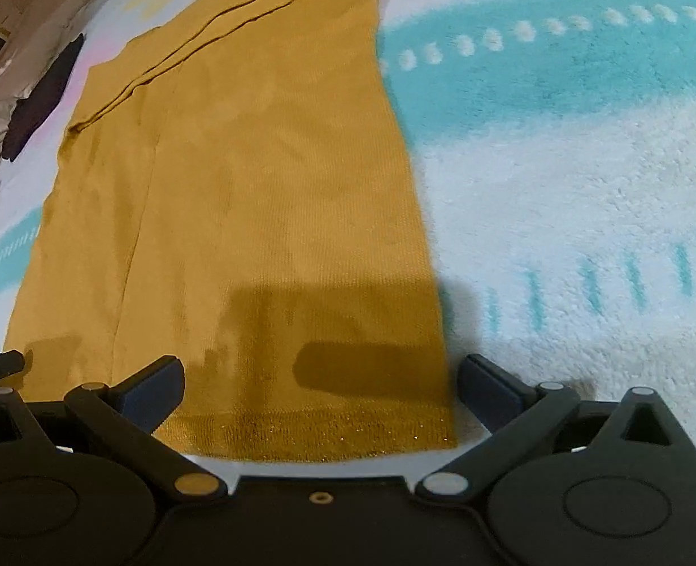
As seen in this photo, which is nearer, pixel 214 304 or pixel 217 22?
pixel 214 304

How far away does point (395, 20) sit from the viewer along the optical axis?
0.220 m

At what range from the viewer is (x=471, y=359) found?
0.428 feet

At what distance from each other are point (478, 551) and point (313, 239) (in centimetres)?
15.3

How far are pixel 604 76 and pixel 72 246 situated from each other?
0.383m

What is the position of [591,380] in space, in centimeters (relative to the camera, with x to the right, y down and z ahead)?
(7.9, 3.2, 11.9)

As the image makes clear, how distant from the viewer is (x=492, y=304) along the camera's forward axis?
14.3 centimetres

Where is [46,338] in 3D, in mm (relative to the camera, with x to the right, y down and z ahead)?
(-236, 46, 269)

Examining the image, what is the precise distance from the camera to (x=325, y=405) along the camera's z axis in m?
0.156

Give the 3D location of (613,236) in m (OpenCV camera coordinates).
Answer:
(0.096, -0.016, 0.129)

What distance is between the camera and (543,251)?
14.0 cm

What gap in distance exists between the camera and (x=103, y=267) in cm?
26.0

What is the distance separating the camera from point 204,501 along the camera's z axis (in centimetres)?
5.4

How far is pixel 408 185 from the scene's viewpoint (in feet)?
0.565

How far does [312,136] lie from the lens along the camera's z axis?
8.20 inches

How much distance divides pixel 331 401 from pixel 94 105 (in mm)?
457

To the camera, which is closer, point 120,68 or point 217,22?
point 217,22

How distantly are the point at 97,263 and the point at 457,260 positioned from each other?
24.7 centimetres

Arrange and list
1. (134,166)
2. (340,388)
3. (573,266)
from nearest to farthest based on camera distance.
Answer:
(573,266)
(340,388)
(134,166)

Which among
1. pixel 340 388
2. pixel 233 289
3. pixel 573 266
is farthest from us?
pixel 233 289

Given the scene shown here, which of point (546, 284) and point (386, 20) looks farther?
point (386, 20)

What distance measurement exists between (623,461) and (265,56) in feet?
0.973

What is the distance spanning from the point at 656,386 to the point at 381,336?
0.102 meters
